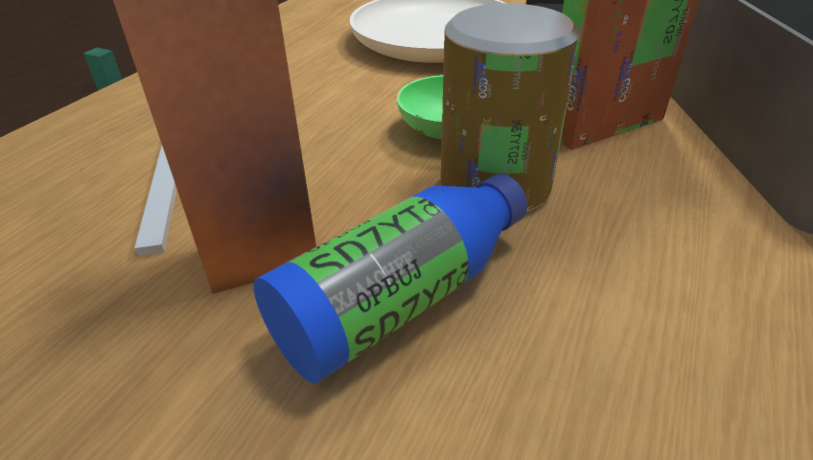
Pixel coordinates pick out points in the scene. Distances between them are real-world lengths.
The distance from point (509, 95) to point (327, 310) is 15.1 cm.
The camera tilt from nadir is 51°.
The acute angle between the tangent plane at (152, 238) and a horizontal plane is 0°.
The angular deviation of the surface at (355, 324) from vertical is 21°.
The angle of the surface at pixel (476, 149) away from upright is 0°.
